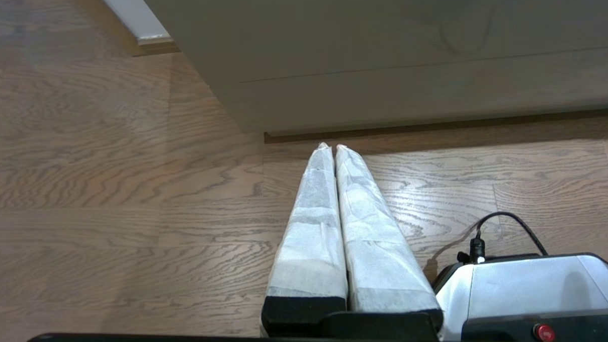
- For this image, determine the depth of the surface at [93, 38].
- 115.9cm
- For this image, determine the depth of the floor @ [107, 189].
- 99.1cm
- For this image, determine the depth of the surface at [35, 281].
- 95.8cm
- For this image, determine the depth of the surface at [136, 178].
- 99.0cm
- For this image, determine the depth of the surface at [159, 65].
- 109.7cm
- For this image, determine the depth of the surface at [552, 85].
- 69.9cm
